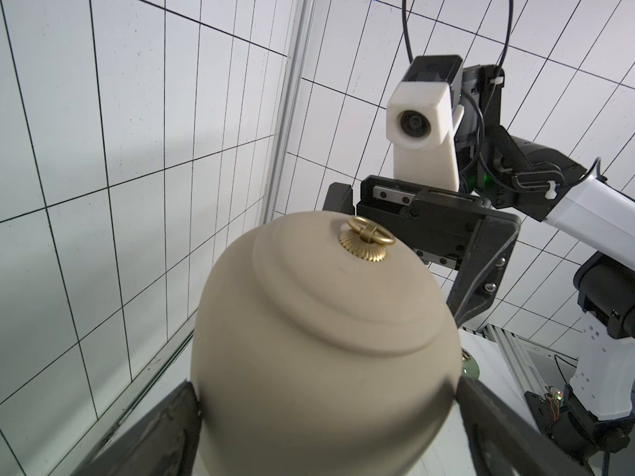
Judging by eye, point (551, 349) is 0.77 metres from the camera.
Looking through the camera, point (431, 47) is about 0.53 metres away.
The depth of point (624, 138) is 0.53 metres.
Measured from the camera, point (310, 45) is 0.58 metres away.
From where the picture was taken, point (320, 117) is about 0.64 metres away.
Measured in 3D, the distance from point (624, 138) to point (320, 117) is 0.63 metres.
